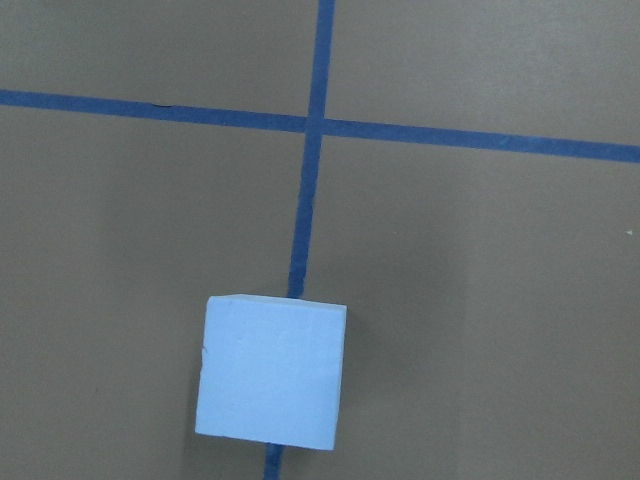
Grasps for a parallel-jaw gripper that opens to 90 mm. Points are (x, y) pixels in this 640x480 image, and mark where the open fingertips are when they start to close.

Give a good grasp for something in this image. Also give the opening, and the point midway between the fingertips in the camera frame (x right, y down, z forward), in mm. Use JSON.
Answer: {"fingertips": [[197, 353], [366, 367]], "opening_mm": 83, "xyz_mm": [-19, 59, 224]}

